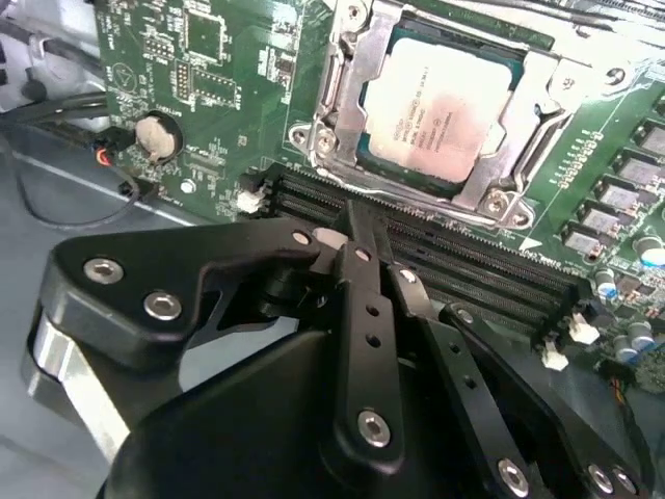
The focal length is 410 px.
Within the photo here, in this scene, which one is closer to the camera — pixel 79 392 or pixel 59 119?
pixel 79 392

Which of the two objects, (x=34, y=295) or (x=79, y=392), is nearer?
(x=79, y=392)

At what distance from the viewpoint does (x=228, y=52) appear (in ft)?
0.527

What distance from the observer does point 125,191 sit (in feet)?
0.703

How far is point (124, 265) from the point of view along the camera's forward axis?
7.6cm

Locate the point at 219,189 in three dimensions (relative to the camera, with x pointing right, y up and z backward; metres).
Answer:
(-0.055, 0.028, -0.203)

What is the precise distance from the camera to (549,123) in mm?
134

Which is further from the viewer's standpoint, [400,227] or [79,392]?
[400,227]

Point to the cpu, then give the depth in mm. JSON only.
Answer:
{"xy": [442, 109], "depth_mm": 140}

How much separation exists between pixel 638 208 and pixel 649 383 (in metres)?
0.097

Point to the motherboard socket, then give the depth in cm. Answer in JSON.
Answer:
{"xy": [520, 136], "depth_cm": 13.8}

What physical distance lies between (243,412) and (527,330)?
0.163m

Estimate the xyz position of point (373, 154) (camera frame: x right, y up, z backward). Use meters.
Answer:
(0.016, 0.035, -0.158)

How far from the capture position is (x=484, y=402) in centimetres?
8.2

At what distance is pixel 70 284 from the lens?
2.63 inches

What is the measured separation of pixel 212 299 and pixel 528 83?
114 millimetres

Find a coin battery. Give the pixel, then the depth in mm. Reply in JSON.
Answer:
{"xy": [159, 136], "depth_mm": 188}

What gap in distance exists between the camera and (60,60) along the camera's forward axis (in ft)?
0.686

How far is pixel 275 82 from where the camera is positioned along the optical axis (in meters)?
0.161

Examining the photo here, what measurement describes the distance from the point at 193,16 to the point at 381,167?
3.66 inches
